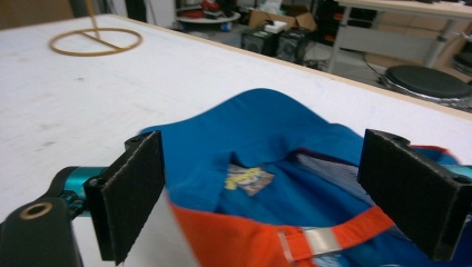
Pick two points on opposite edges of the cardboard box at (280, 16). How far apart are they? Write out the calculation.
Real size ≈ 66.1 cm
Opposite edges: (251, 15), (313, 18)
Apparent size = √((313 - 251)² + (18 - 15)²) = 62 px
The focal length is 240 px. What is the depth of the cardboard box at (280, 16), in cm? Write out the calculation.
Distance = focal length · real size / apparent size = 240 · 66.1 / 62 = 255.9 cm
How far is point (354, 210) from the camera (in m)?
0.174
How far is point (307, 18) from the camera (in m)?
2.511
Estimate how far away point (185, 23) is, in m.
2.769
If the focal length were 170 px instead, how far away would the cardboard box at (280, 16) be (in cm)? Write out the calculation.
Distance = focal length · real size / apparent size = 170 · 66.1 / 62 = 181.2 cm
